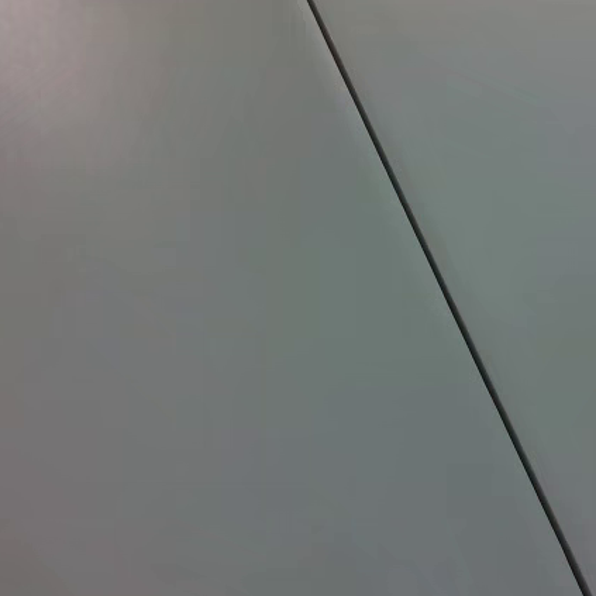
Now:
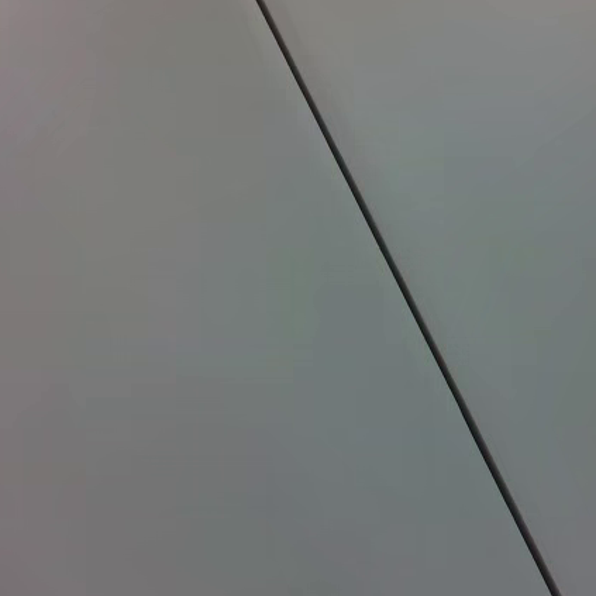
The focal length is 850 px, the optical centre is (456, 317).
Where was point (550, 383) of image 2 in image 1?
out of view
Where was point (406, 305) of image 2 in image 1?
[514, 453]
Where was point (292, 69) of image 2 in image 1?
[411, 225]
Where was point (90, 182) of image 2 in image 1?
[224, 326]
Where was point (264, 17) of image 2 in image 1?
[388, 178]
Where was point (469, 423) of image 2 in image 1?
[576, 578]
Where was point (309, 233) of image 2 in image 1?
[422, 379]
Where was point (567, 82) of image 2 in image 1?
out of view
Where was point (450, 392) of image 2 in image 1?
[556, 545]
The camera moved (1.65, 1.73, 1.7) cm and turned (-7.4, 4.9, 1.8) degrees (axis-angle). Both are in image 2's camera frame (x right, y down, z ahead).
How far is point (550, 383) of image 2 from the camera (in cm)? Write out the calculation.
Same point in image 1: out of view, so can't triangulate
Depth ~ 36.6 cm
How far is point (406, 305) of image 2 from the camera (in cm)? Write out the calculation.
Same point in image 1: (514, 453)
Lens distortion: small
Without the rotation = (514, 453) rotated by (7.4, -4.9, -1.8) degrees = (443, 341)
Disparity in x = 443 - 406 = 37 px
Pixels from centre = 443 - 456 = -13 px
Depth = (focal length * move right - pixels from centre * move ahead) / disparity = (850 * 1.65 - (-13) * 1.7) / 37 = (1402.5 - (-22.1)) / 37 = 1424.6 / 37 = 38.5 cm
